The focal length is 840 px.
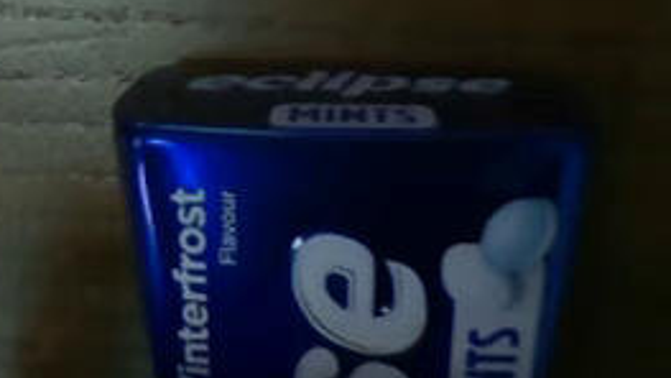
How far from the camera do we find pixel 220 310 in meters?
0.072

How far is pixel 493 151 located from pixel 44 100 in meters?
0.048

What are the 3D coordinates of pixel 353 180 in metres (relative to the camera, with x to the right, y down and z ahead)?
(0.001, -0.001, 0.068)

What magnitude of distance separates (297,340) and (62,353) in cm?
3.9

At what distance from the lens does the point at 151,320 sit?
2.89 inches

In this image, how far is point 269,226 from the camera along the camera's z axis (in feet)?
0.228

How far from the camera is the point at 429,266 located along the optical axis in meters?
0.070

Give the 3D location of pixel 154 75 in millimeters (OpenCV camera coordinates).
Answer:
(-19, -12, 85)

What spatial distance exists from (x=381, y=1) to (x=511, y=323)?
34mm

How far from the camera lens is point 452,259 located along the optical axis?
70 mm

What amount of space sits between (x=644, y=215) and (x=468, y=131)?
0.034m

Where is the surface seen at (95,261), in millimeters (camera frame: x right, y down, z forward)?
(-27, 8, 94)

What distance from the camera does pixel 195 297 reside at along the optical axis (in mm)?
72

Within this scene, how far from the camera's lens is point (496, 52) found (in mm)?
85

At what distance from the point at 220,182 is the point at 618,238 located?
0.047m

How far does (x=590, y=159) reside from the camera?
69 millimetres

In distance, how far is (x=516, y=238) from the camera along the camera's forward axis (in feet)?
0.228
